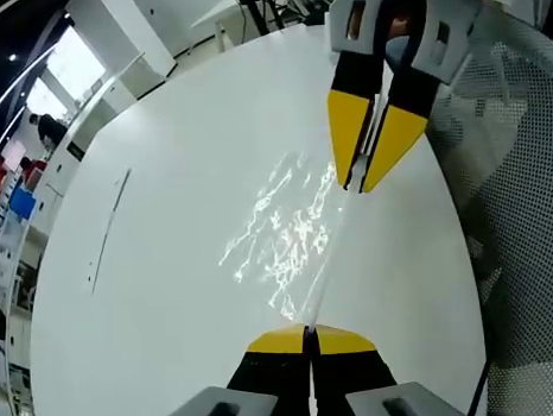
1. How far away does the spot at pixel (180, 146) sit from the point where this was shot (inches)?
Around 18.3 inches.
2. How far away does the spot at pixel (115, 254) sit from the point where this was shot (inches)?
Around 15.4 inches.
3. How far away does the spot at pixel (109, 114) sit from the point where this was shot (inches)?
Around 94.6 inches.
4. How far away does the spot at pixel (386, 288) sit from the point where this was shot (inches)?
Around 7.8 inches.
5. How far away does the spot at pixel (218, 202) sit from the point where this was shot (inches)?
Around 13.2 inches.
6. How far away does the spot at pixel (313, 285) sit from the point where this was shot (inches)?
Around 8.9 inches.
